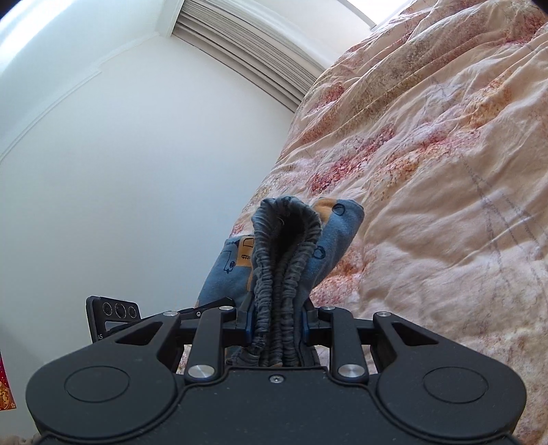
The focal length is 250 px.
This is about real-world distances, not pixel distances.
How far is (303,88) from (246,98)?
0.610m

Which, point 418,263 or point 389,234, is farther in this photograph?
point 389,234

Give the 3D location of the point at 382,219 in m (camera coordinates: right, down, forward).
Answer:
(0.134, -0.021, 0.308)

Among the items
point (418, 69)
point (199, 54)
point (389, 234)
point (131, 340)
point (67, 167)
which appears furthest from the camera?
point (199, 54)

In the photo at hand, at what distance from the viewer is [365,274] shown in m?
0.292

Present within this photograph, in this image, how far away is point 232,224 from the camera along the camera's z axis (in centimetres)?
186.6

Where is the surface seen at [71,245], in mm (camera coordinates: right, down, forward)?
(-1313, 63, 1240)

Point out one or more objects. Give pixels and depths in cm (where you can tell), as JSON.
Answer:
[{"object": "pants", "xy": [329, 236]}, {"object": "white wall", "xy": [120, 171], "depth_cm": 153.1}]

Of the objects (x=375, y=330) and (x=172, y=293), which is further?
(x=172, y=293)

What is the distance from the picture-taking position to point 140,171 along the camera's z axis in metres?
1.611

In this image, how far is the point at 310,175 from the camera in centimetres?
65.9

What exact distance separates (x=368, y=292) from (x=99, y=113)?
225.6 cm

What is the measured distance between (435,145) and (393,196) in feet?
0.303

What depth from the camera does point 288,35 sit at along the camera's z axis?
1.910 metres

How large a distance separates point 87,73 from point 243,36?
1.615 meters

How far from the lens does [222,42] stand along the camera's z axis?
215.5cm

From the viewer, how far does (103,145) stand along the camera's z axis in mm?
1503

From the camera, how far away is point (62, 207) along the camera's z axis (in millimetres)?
1255
